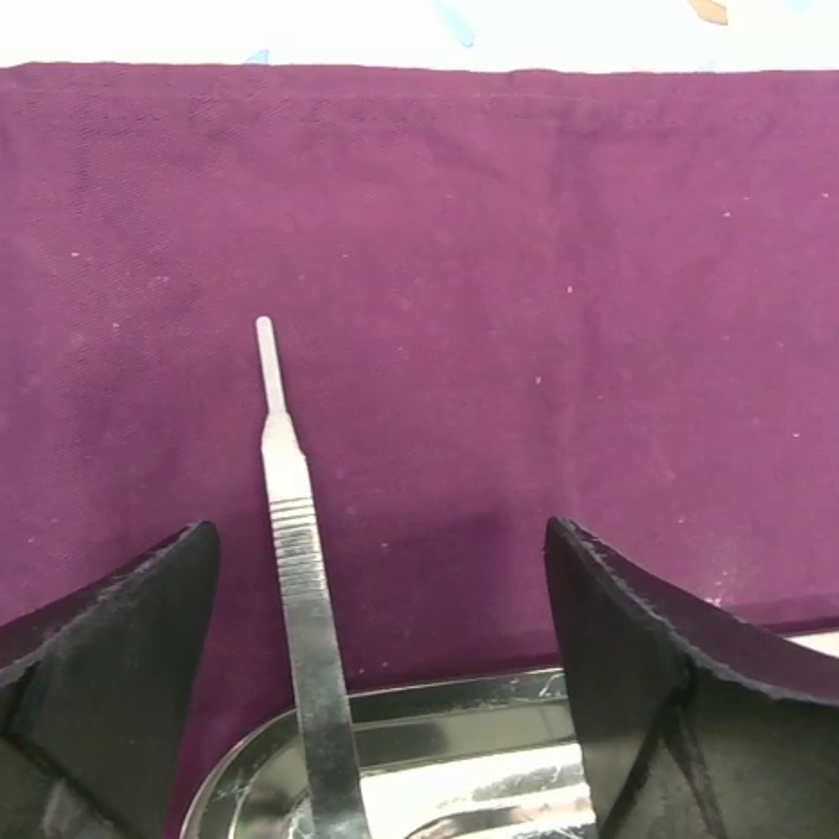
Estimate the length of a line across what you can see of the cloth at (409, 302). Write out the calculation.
Actual span ≈ 14.6 cm
Opposite edges: (409, 72), (409, 680)
Span in pixels = 680 − 72 = 608 px
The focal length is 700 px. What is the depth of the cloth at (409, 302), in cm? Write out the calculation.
Distance from the camera = focal length × actual span ÷ span in pixels = 700 × 14.6 ÷ 608 = 16.8 cm
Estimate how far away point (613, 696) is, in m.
0.101
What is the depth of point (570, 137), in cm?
17.8
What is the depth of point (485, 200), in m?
0.172
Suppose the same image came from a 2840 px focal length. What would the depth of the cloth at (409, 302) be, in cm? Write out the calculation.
Distance from the camera = focal length × actual span ÷ span in pixels = 2840 × 14.6 ÷ 608 = 68.2 cm
